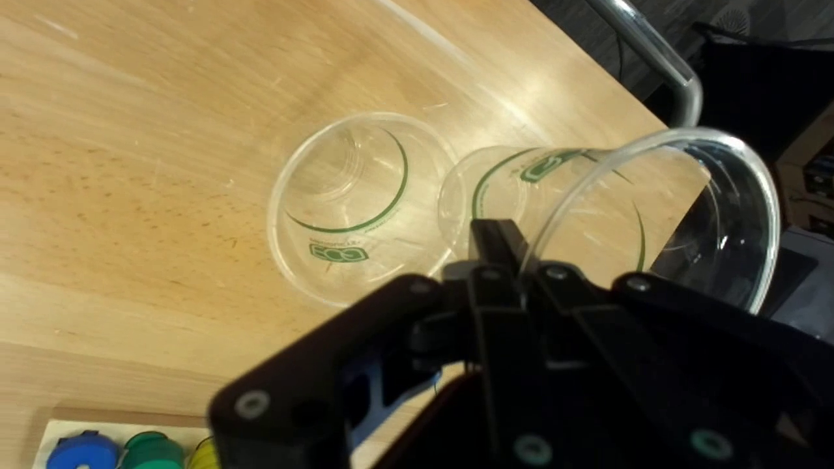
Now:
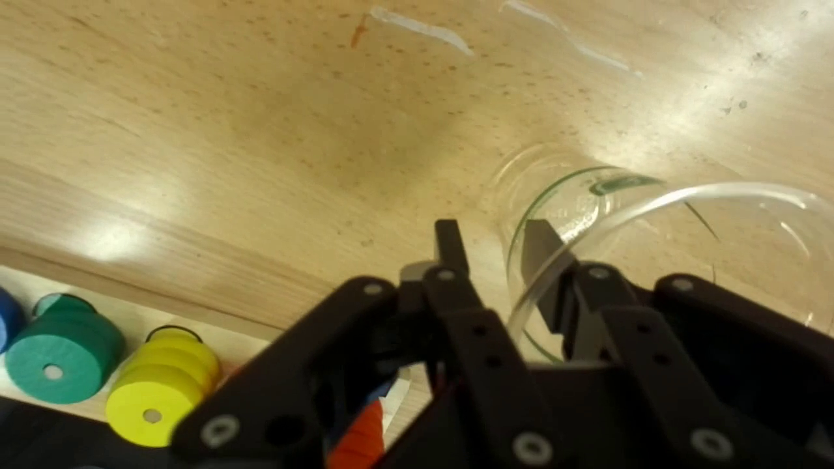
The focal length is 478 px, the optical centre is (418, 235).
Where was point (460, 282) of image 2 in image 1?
on the gripper
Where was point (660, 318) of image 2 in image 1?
on the gripper
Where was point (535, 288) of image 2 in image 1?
on the gripper
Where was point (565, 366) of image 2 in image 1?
on the gripper
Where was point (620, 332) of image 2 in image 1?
on the gripper
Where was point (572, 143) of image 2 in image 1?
hidden
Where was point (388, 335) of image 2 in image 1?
on the gripper
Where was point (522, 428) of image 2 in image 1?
on the gripper
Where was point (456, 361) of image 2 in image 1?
on the gripper
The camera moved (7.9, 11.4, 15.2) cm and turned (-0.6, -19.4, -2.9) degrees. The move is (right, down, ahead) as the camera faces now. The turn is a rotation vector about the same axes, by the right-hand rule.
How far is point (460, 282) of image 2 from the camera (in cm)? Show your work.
Same point in image 1: it moves with the camera, so can't triangulate
Depth ≈ 12.3 cm
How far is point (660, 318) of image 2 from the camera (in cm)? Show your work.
Same point in image 1: it moves with the camera, so can't triangulate
Depth ≈ 10.1 cm
